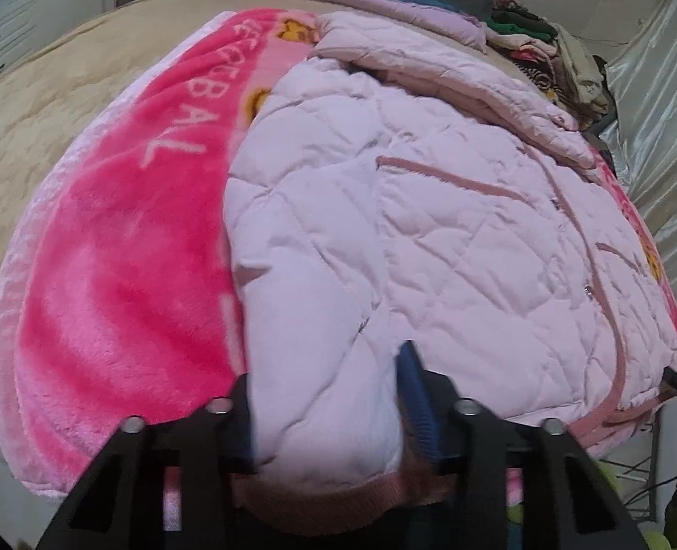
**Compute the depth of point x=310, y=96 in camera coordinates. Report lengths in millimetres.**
It's 196 mm away.

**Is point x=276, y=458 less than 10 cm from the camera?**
Yes

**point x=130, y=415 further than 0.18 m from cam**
No

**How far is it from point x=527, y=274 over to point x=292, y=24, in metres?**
It's about 0.59 m.

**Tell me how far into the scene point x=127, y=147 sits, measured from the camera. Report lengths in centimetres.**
I'd estimate 17 cm.

